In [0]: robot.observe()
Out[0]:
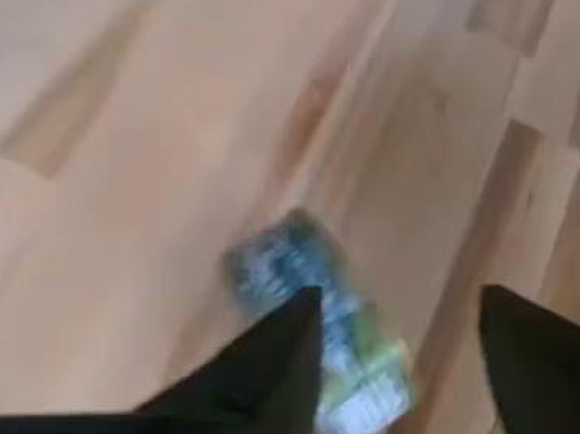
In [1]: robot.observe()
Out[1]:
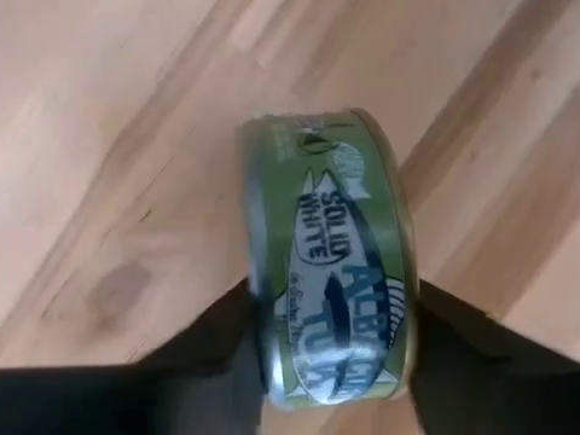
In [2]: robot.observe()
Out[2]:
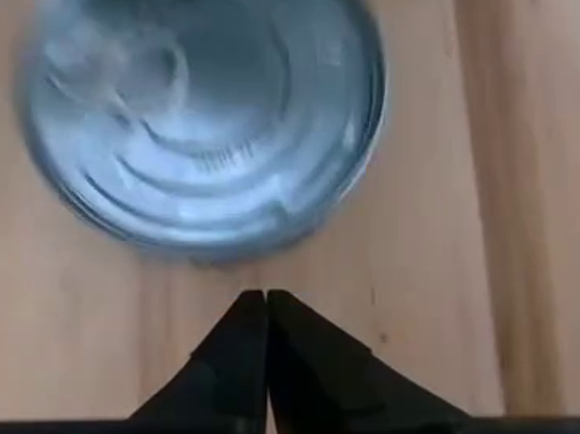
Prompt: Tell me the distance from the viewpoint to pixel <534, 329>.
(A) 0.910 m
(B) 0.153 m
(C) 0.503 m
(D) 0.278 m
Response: B

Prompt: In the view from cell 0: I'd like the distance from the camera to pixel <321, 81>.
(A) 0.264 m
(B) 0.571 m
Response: A

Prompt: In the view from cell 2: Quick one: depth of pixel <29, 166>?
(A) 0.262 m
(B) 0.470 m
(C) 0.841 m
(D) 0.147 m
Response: D

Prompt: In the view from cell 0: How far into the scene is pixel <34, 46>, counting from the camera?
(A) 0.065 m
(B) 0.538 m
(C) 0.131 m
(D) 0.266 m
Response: D

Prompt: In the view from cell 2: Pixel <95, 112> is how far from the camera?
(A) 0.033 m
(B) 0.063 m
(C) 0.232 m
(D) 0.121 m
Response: D

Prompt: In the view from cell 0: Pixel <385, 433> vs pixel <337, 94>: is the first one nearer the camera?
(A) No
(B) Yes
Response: B

